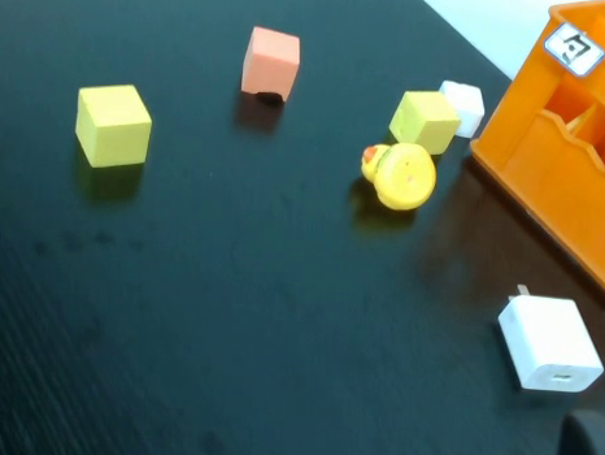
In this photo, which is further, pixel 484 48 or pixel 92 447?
pixel 484 48

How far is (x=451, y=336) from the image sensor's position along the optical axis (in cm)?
50.0

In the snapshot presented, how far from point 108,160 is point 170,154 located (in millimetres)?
45

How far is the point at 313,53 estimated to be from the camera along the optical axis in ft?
2.166

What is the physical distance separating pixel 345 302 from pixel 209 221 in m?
0.100

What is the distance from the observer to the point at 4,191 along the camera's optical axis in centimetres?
46.4

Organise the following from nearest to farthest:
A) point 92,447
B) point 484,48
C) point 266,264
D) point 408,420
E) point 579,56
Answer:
point 92,447, point 408,420, point 266,264, point 579,56, point 484,48

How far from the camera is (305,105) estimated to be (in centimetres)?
61.0

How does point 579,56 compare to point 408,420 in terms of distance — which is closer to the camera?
point 408,420

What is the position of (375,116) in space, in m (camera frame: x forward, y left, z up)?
(0.631, -0.058, 0.088)

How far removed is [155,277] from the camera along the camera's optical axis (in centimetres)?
45.6

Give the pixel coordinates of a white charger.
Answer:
(549,342)

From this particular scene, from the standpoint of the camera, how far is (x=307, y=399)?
0.433 meters

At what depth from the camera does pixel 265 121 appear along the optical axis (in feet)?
1.914

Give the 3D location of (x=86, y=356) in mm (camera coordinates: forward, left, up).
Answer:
(408, 112, -67)

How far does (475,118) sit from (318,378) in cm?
29.6

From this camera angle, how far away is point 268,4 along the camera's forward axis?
687mm

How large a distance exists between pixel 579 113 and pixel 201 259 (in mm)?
301
